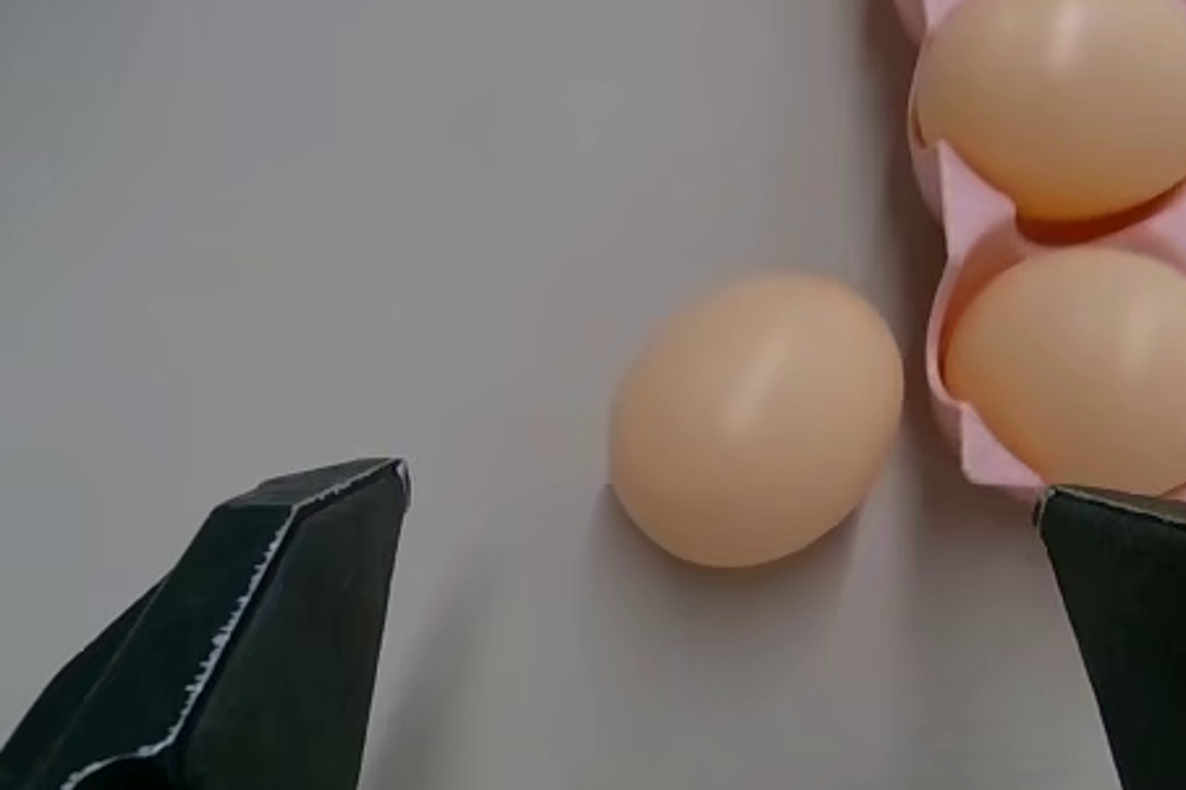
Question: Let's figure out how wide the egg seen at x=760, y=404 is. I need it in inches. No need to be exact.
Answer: 2 inches.

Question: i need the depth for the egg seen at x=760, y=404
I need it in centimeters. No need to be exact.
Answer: 14 centimeters.

